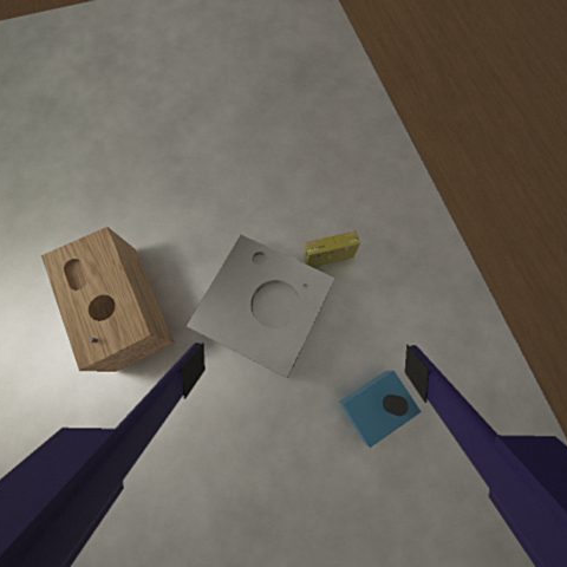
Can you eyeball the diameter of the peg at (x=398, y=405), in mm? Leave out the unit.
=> 18
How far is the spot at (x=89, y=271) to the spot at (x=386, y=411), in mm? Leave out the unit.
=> 325
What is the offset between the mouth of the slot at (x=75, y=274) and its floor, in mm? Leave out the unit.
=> 7
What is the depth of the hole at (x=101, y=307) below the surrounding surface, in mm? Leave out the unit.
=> 21
